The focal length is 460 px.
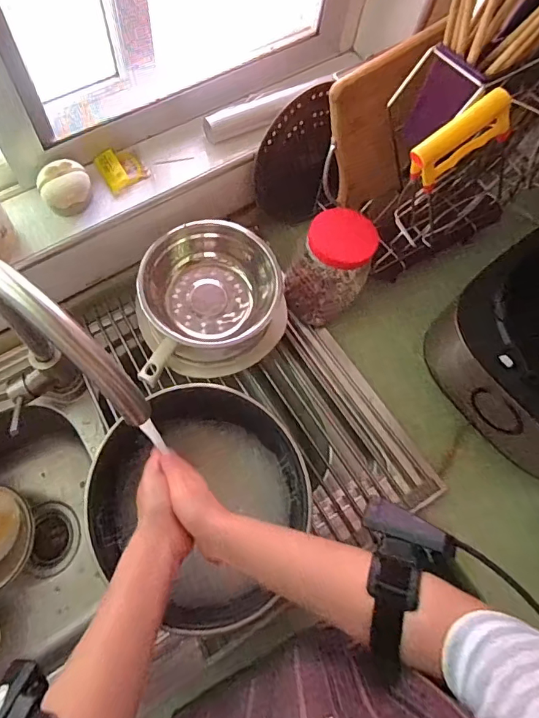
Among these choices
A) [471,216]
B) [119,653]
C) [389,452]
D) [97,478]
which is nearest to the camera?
[119,653]

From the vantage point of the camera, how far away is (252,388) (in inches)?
27.13

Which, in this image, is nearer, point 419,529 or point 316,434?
point 419,529

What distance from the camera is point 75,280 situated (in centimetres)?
66.4

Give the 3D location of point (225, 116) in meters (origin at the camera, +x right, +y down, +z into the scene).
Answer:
(-0.063, -0.346, 0.600)

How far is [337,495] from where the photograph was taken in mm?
671

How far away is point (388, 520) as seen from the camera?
0.45 m

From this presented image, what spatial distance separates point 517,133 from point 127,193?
48.5 centimetres

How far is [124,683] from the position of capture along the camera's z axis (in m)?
0.39

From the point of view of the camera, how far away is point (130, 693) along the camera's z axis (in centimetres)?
39.4

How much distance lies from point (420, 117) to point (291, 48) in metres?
0.24

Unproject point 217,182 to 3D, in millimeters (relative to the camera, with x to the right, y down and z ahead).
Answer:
(-79, -265, 644)

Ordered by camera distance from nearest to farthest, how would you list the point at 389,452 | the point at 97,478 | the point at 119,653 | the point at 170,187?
the point at 119,653 < the point at 97,478 < the point at 170,187 < the point at 389,452

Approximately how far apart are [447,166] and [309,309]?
1.016 feet

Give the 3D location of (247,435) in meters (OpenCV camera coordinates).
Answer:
(-0.034, 0.089, 0.620)

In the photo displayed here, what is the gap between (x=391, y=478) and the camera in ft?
2.21

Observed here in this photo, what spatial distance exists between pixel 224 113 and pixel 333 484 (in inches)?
20.89

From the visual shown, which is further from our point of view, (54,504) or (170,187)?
(54,504)

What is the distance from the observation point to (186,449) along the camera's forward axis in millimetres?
619

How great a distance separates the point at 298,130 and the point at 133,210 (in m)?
0.27

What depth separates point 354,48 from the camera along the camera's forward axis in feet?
2.32

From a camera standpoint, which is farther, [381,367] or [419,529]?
[381,367]

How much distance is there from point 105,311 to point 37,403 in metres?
0.17
